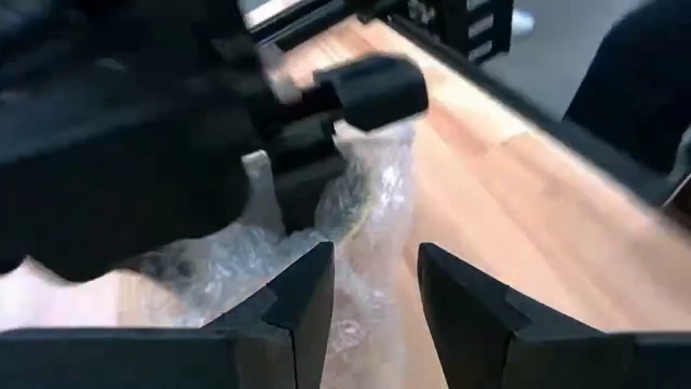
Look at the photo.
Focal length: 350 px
Of the two, the surface at (497, 23) and the surface at (437, 176), the farther is the surface at (497, 23).
In the comparison between the surface at (489, 134) and the surface at (610, 324), the closer to the camera is the surface at (610, 324).
The range offset of the surface at (606, 59) beyond the surface at (637, 322) is 29 cm.
The camera sees the surface at (299, 40) at a depth of 47 cm.
